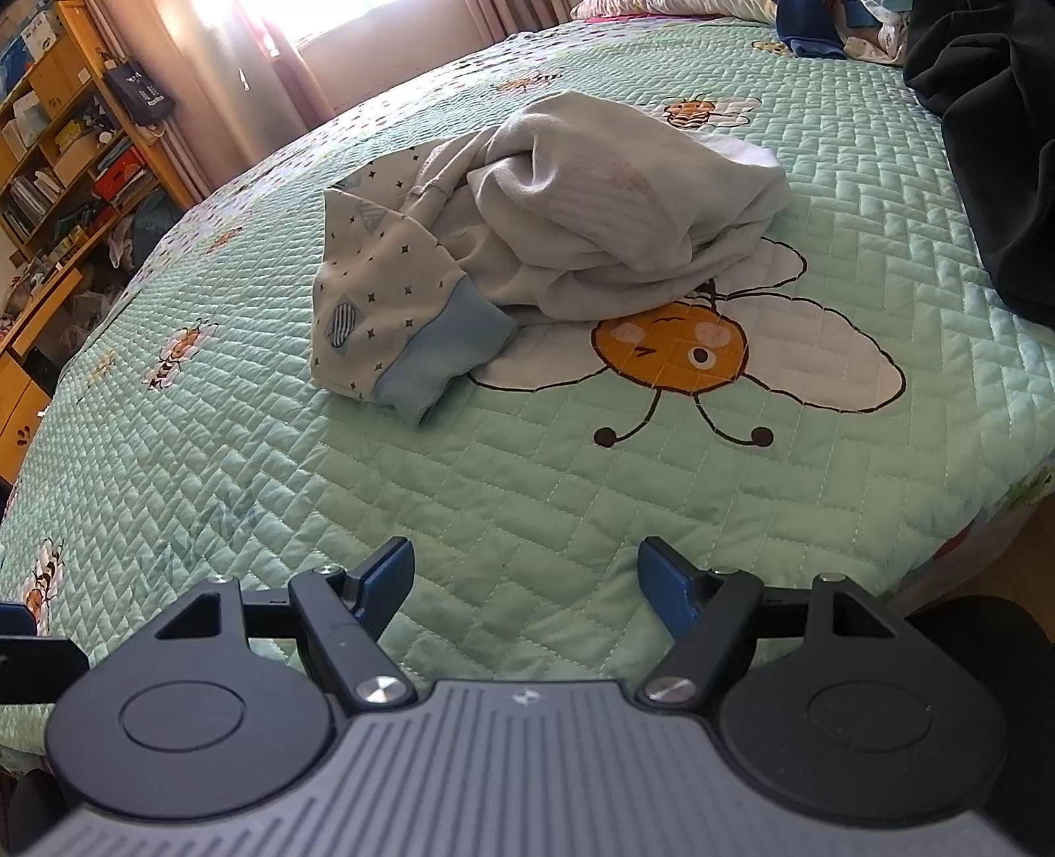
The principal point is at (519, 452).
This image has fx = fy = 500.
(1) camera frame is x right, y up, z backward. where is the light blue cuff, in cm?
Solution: (-4.2, 3.2, -22.0)
